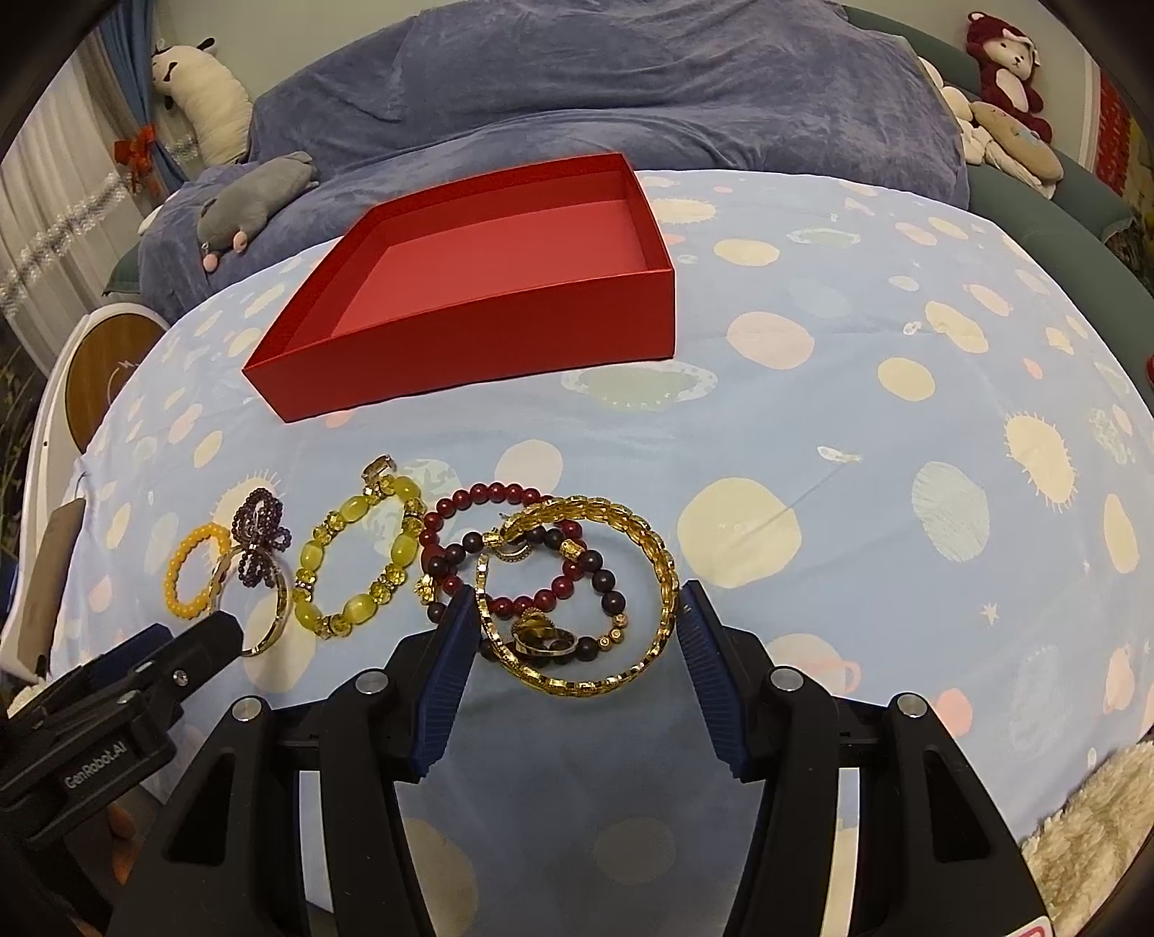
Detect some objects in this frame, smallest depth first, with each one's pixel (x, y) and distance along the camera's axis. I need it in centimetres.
1. gold ring: [535, 634]; 14.2 cm
2. dark red bead bracelet: [441, 564]; 16.0 cm
3. gold ring: [515, 552]; 16.6 cm
4. gold ring: [383, 464]; 19.9 cm
5. red box: [563, 264]; 28.3 cm

